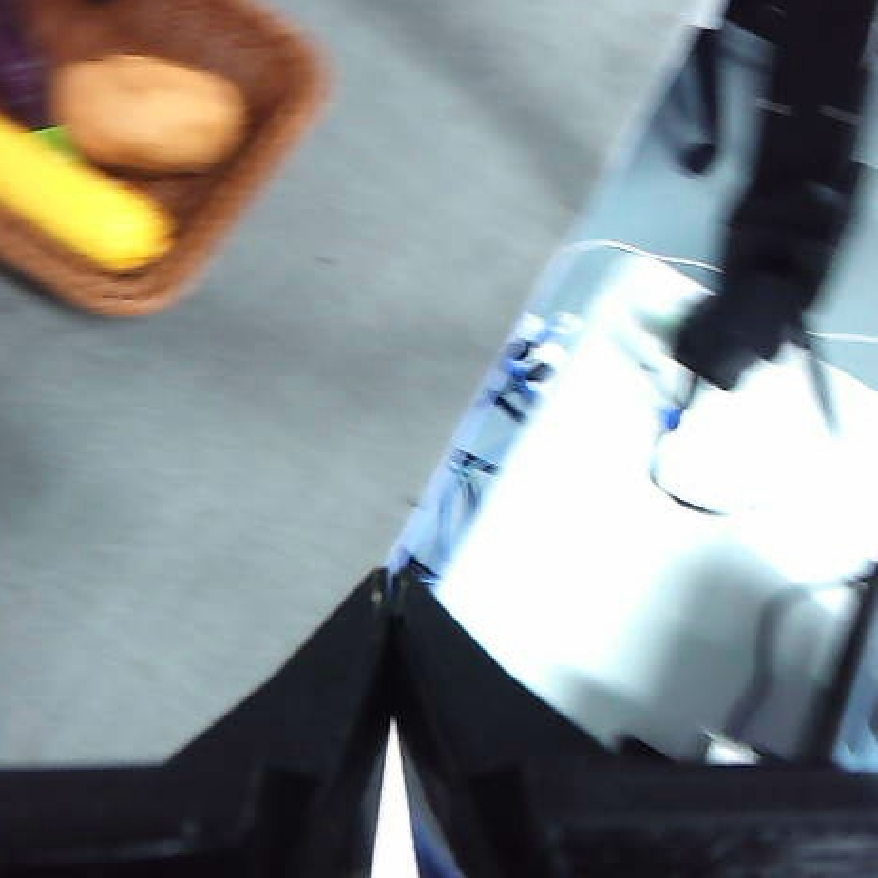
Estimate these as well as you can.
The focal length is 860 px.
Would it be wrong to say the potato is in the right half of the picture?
yes
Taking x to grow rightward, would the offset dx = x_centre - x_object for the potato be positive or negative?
positive
